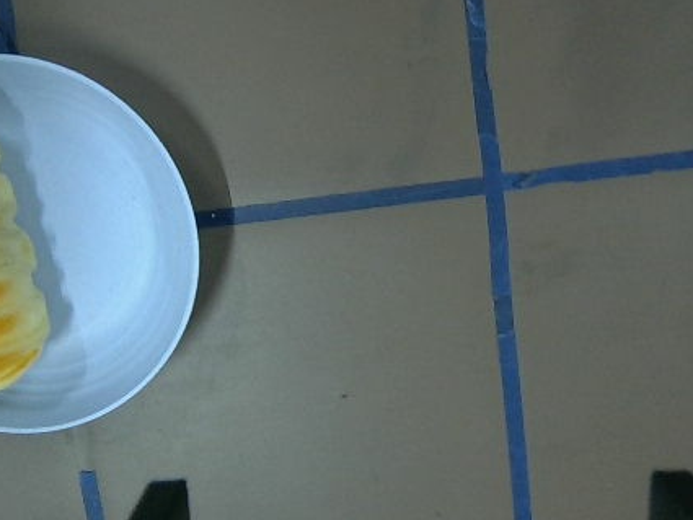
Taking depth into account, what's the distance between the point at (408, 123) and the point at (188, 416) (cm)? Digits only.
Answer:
20.7
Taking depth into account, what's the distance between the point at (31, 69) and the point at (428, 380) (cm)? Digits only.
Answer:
26.5
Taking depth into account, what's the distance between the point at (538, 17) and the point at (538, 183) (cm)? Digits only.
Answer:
8.6
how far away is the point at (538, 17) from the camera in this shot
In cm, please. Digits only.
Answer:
38.3
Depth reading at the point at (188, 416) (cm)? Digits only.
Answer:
43.9
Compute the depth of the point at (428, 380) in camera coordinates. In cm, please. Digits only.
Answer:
42.8
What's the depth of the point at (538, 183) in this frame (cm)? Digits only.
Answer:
40.1
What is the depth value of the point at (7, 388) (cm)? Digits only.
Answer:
42.8
